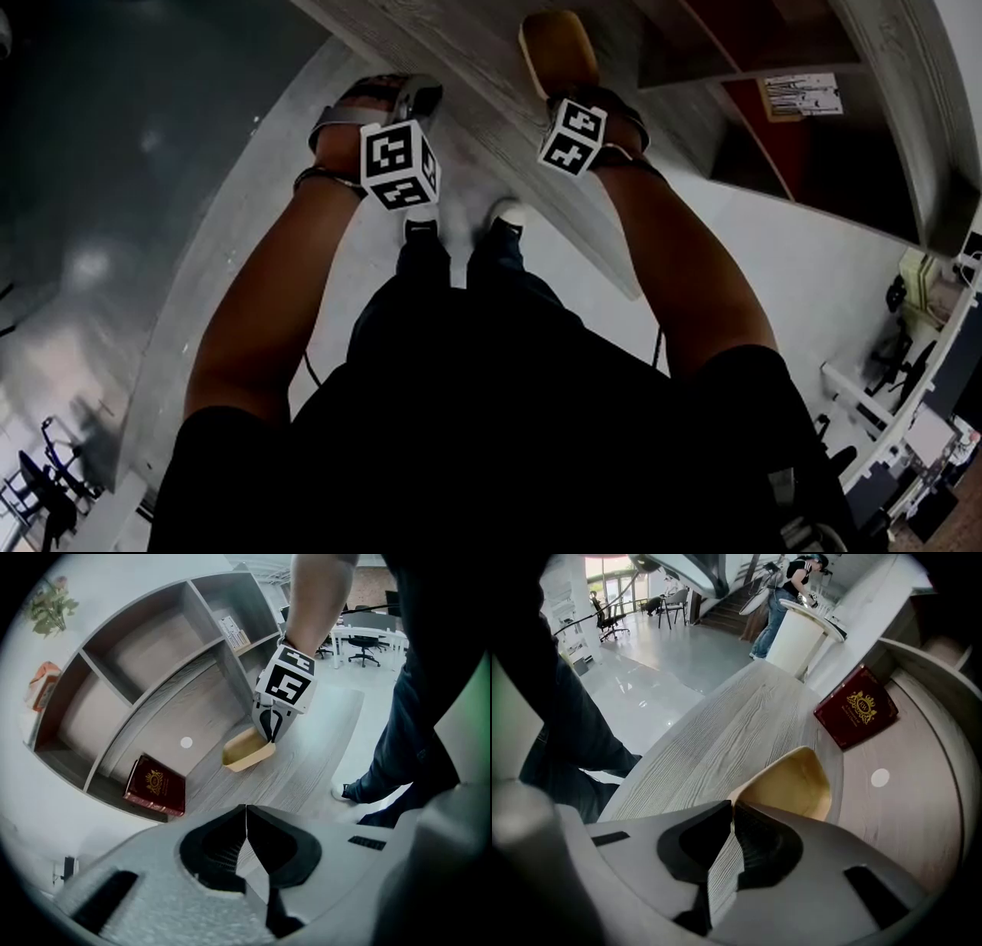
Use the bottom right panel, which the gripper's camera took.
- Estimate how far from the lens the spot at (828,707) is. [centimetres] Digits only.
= 29.3
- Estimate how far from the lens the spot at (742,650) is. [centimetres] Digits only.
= 143.2
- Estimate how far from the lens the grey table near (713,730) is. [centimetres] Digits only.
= 23.0
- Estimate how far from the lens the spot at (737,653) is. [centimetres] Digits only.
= 136.0
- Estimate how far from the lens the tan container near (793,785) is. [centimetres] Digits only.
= 17.3
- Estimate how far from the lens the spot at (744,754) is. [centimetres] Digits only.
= 22.4
